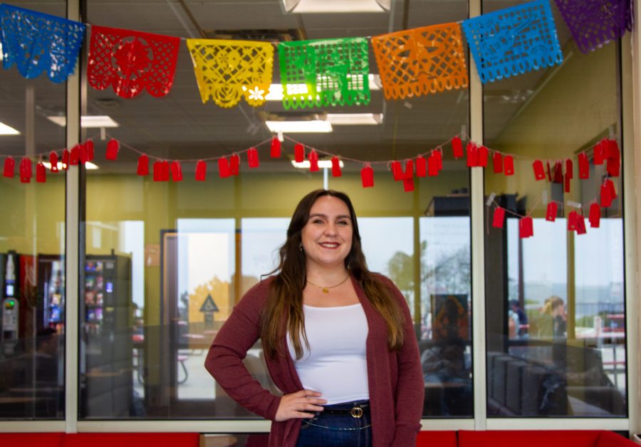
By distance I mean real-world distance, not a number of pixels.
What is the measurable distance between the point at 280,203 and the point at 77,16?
136 centimetres

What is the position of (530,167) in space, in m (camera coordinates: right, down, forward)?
(1.01, -0.27, 3.46)

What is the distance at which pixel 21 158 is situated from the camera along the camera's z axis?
3596 millimetres

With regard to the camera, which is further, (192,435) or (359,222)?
(359,222)

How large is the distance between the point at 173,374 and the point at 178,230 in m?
0.77

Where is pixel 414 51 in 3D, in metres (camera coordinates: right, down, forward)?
(0.41, -0.75, 3.15)

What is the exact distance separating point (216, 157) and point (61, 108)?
78 cm

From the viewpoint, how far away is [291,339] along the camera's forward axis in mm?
2139

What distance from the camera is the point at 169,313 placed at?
3.93m

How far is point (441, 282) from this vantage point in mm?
3746

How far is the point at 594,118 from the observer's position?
348 centimetres

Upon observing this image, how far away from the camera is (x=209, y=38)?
3633mm

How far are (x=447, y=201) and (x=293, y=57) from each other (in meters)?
1.06

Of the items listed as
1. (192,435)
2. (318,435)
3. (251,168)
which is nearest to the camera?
(318,435)

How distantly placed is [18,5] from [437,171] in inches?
87.1

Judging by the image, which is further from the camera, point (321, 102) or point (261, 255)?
point (261, 255)

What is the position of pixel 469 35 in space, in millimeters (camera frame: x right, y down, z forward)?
(650, -821, 3135)

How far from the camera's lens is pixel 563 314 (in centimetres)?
354

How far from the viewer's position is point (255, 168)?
12.4ft

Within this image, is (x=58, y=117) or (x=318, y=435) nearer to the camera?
(x=318, y=435)

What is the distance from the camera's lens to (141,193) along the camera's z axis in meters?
3.85

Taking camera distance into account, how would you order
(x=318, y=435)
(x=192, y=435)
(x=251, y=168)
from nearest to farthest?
(x=318, y=435), (x=192, y=435), (x=251, y=168)

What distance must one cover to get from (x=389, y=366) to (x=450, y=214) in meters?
1.56
